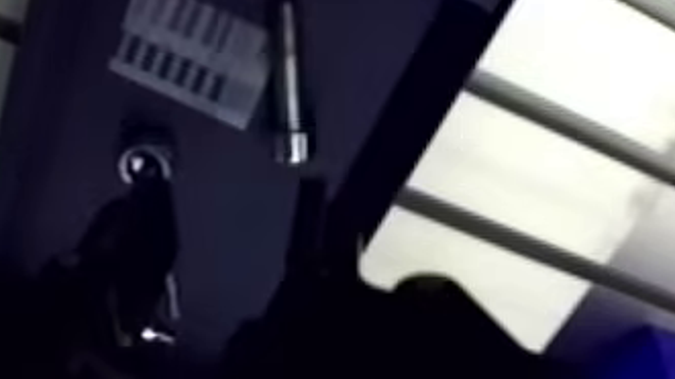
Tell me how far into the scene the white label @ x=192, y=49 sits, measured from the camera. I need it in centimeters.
24.2 centimeters
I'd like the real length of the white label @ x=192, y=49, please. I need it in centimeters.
4.9 centimeters
